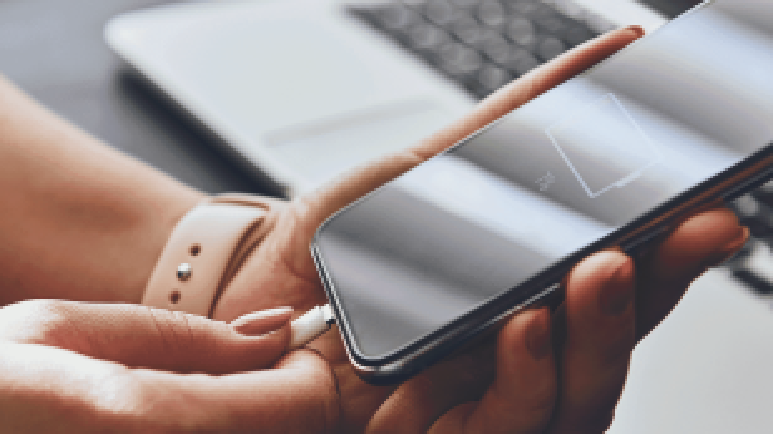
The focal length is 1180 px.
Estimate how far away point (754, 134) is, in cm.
29.2
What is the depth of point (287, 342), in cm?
32.4
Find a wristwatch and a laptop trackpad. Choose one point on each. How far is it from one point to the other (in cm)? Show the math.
Wristwatch: pixel (207, 252), depth: about 36.7 cm
Laptop trackpad: pixel (355, 139), depth: about 43.7 cm
Gap in the image plane: about 7.0 cm
Depth gap = 43.7 - 36.7 = 7.0 cm
Straight-line distance = sqrt(gap in the image plane^2 + depth gap^2) = sqrt(7.0^2 + 7.0^2) = 9.9 cm
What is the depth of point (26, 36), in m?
0.51
